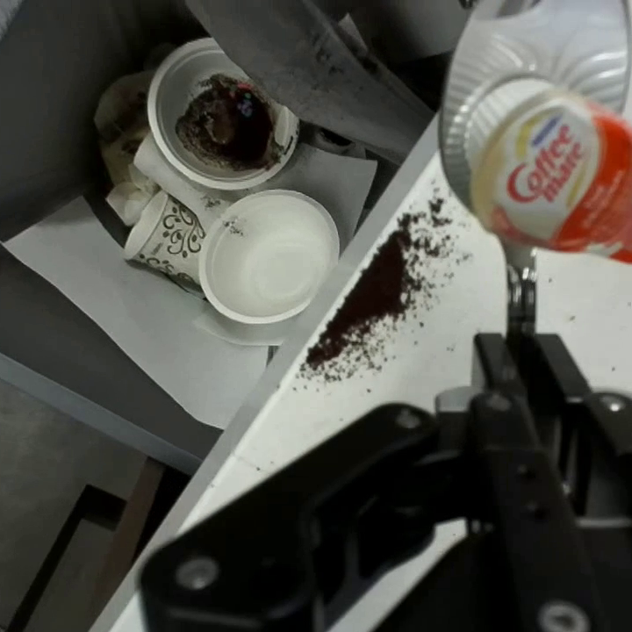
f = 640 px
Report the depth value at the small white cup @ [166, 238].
Maybe 702 mm.
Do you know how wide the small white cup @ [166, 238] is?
The small white cup @ [166, 238]: about 78 mm.
